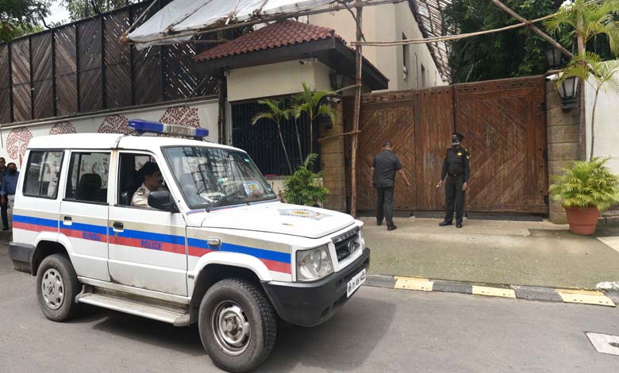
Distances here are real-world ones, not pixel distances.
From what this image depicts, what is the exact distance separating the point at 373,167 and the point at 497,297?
4182 millimetres

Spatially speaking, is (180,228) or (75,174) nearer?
(180,228)

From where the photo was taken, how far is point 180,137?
477 cm

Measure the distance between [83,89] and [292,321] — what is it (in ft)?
43.6

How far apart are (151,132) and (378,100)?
646 centimetres

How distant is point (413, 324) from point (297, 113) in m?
5.55

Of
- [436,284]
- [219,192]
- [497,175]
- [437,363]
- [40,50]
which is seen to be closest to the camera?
[437,363]

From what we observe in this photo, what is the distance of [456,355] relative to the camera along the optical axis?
3514 millimetres

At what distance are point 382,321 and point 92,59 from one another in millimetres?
13063

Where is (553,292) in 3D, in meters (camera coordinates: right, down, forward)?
(3.04, 1.32, 5.00)

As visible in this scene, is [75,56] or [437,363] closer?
[437,363]

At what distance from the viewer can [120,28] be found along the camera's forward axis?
1251cm

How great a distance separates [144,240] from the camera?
3.72m

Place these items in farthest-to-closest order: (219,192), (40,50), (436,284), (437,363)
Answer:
(40,50), (436,284), (219,192), (437,363)

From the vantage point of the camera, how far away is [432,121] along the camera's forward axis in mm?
9195

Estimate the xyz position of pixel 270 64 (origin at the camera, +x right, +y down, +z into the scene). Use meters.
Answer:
(-0.94, -2.91, 9.59)

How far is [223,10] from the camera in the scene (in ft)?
32.2

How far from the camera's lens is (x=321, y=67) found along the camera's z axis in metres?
9.51

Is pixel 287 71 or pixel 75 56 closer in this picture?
pixel 287 71

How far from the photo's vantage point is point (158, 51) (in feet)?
38.1

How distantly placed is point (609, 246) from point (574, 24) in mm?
4066

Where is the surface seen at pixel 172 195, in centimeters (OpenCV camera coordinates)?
(-124, 8, 362)

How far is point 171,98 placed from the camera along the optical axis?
1145cm
